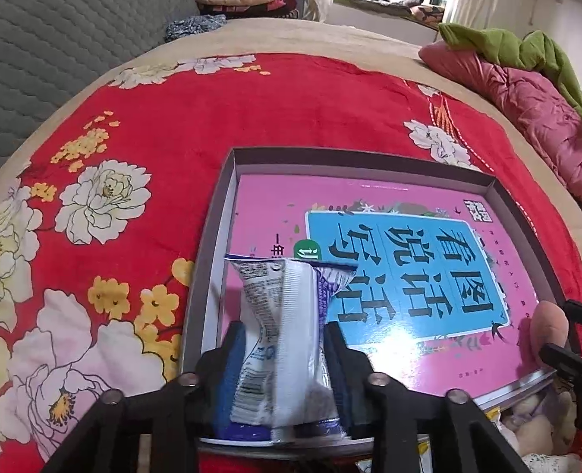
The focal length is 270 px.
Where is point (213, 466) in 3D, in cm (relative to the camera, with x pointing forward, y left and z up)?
(9.6, 4.1, -11.9)

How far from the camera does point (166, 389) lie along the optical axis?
0.066 meters

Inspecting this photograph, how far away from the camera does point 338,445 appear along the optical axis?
0.089 metres

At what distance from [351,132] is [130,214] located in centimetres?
25.5

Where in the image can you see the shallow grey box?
(214,245)

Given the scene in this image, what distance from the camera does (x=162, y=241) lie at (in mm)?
181

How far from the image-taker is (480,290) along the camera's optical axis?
0.177 m

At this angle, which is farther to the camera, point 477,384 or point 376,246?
point 376,246

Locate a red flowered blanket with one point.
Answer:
(247, 107)

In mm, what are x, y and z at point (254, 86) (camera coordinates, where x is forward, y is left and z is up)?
(353, 53, 226)

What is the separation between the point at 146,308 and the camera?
0.481 feet

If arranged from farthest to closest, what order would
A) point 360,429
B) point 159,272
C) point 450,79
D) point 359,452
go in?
point 450,79 → point 159,272 → point 359,452 → point 360,429

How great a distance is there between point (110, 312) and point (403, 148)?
340 mm

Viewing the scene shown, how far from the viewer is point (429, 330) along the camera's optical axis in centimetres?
15.4

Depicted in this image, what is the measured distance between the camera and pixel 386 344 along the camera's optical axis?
148mm

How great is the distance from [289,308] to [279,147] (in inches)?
6.20

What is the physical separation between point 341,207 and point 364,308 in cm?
9.3

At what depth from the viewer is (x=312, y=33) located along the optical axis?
0.828 metres

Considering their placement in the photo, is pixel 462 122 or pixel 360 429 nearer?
pixel 360 429
